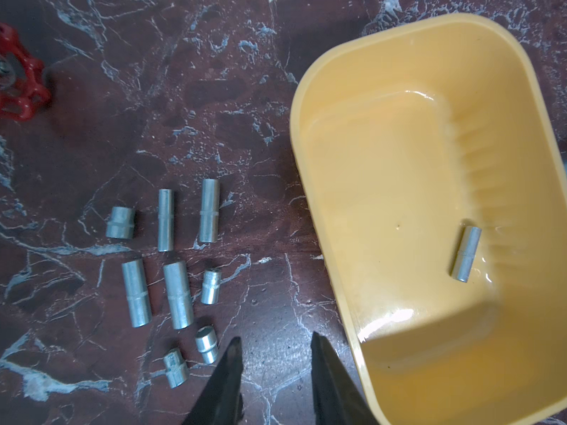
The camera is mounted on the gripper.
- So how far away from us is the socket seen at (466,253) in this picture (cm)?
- about 20.7 cm
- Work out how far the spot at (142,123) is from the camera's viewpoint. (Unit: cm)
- about 19.9 cm
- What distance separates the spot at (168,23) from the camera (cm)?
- about 20.2 cm
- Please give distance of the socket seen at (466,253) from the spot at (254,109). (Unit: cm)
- about 21.6 cm
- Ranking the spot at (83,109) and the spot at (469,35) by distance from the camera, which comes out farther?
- the spot at (83,109)
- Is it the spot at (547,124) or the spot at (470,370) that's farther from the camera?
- the spot at (470,370)
